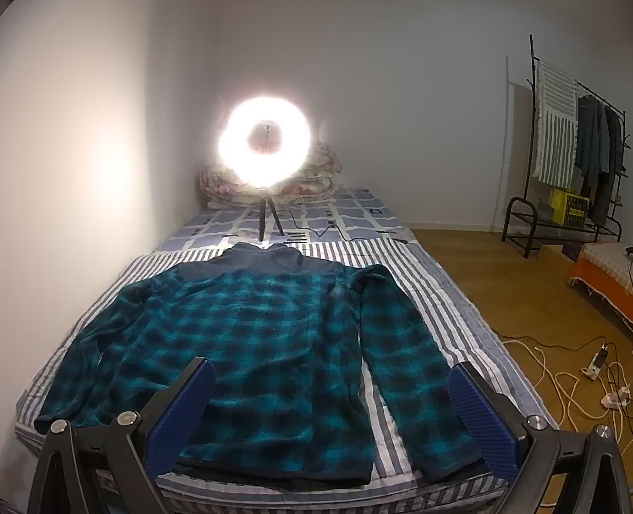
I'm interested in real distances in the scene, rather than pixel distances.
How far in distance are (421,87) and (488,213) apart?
48.31 inches

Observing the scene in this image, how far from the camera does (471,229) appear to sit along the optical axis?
87.19 inches

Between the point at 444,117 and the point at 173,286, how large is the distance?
2150 mm

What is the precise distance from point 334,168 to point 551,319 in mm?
1454

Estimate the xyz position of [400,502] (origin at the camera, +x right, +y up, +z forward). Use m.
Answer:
(0.102, -0.299, 0.237)

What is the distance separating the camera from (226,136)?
96.7 cm

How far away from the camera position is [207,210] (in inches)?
58.97

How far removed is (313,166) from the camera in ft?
4.931

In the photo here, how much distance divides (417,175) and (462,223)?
0.602 meters

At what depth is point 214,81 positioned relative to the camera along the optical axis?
1.557 meters

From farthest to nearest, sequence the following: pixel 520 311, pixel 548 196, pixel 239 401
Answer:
pixel 548 196 > pixel 520 311 > pixel 239 401

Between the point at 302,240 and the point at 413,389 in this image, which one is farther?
the point at 302,240

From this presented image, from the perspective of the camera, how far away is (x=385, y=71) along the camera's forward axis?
1708 mm

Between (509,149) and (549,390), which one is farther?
(509,149)

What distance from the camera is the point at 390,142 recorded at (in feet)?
6.344

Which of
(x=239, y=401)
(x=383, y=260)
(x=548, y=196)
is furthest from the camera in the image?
(x=548, y=196)

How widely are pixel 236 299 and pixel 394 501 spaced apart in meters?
0.506

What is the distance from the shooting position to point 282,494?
0.237m

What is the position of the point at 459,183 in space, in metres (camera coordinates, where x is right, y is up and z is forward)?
(1.160, 0.625, 2.061)

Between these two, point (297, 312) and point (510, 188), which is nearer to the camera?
point (297, 312)

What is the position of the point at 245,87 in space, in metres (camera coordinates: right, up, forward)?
(-0.507, 1.206, 1.706)

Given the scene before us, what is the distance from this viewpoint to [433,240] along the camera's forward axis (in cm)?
196.8

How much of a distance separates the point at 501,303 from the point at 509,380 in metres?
1.034
